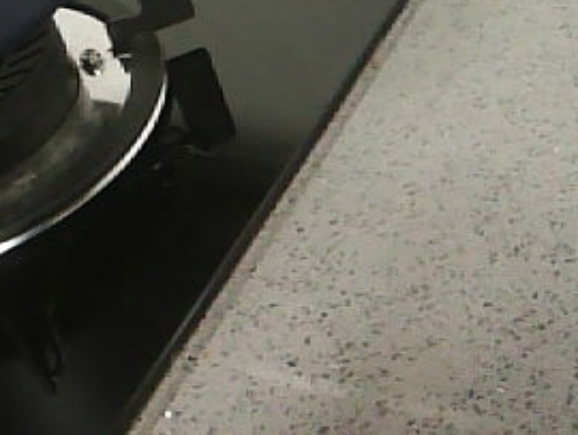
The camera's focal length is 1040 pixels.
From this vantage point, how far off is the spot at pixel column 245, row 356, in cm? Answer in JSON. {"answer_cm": 33.3}
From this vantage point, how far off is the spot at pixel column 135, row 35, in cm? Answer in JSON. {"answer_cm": 44.8}
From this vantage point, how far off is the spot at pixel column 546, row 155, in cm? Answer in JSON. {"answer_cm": 36.9}
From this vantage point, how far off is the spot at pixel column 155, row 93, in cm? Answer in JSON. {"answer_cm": 42.5}
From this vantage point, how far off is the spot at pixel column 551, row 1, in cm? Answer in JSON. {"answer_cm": 43.7}
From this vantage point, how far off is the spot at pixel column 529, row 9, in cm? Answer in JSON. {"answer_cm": 43.7}
